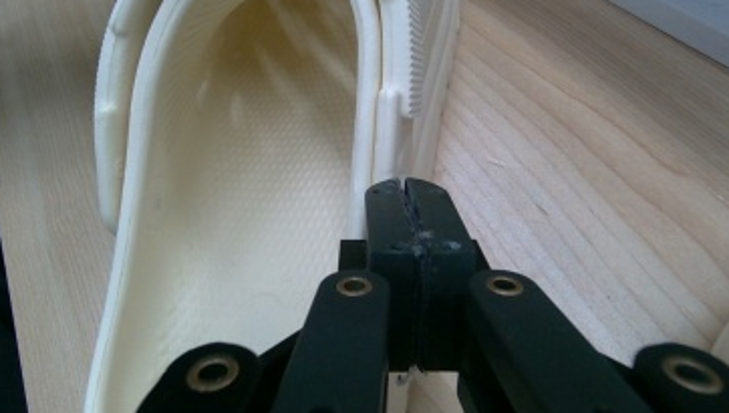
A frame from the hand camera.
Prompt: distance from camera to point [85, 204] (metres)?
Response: 0.210 metres from the camera.

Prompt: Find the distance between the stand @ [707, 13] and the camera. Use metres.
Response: Close to 0.168 metres.

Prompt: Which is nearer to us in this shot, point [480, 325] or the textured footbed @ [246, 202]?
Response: Point [480, 325], I think.

